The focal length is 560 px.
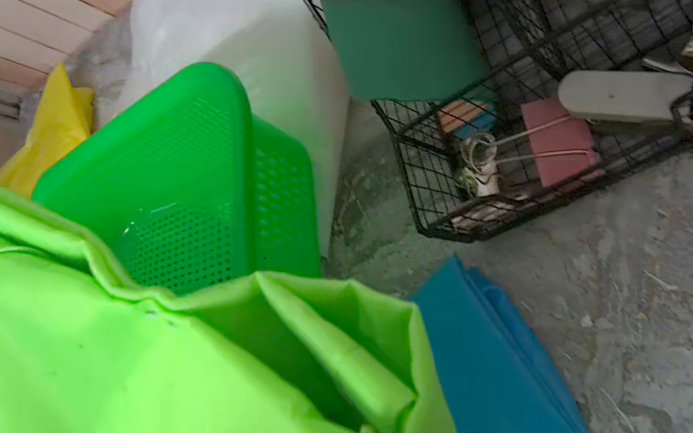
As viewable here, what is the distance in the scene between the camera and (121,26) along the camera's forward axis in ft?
2.437

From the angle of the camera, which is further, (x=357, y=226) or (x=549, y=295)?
(x=357, y=226)

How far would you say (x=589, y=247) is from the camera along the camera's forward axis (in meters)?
0.330

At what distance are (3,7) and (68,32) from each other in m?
0.079

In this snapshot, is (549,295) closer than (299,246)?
Yes

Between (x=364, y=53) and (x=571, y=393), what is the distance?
21.8 centimetres

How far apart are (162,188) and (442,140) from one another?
0.686ft

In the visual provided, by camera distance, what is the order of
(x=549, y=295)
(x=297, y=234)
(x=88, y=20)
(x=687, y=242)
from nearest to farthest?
(x=687, y=242)
(x=549, y=295)
(x=297, y=234)
(x=88, y=20)

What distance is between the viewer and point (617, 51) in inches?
12.74

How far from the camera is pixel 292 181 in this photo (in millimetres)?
410

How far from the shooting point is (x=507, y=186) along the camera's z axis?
1.156 ft

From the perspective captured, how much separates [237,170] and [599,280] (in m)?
0.230

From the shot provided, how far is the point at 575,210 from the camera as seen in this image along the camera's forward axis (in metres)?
0.335

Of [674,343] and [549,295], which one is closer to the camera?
[674,343]

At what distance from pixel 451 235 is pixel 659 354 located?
0.416 ft

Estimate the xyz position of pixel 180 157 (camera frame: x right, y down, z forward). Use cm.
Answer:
(-11.9, -4.2, 41.5)

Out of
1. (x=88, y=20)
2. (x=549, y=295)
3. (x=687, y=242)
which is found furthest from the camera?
(x=88, y=20)

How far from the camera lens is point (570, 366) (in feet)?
1.090

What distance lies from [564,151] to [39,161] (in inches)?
27.22

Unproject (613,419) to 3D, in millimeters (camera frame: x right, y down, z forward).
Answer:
(148, 103, 315)

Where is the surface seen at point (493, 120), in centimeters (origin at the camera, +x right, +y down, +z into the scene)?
(9.7, -6.0, 35.9)

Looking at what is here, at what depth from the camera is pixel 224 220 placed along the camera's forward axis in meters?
0.372

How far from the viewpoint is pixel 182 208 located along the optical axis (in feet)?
1.349
